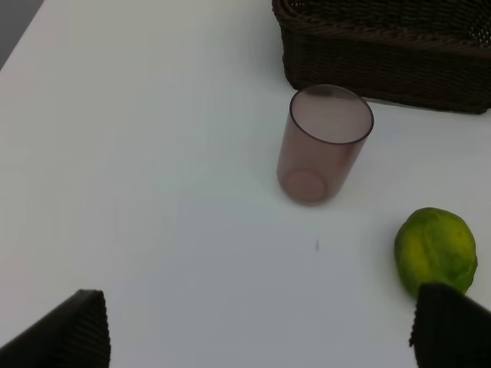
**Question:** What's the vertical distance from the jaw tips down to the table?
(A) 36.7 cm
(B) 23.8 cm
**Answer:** B

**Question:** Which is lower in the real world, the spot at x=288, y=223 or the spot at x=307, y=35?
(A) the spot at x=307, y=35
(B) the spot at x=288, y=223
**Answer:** B

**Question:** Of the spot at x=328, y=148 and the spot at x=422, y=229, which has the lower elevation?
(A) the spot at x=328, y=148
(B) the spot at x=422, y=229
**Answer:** B

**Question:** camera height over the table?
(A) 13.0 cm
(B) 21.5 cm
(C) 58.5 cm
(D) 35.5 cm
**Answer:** D

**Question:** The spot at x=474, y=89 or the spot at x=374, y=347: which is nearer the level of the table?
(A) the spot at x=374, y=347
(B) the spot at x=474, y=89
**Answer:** A

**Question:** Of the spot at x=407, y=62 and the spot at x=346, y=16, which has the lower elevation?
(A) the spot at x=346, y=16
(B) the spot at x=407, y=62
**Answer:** A

